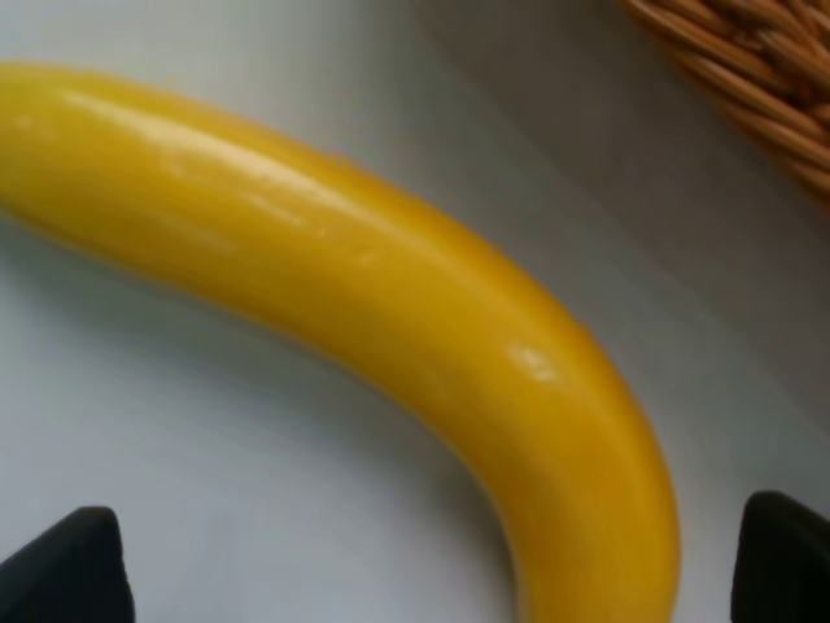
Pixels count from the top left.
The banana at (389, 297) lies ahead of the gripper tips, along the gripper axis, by 5cm.
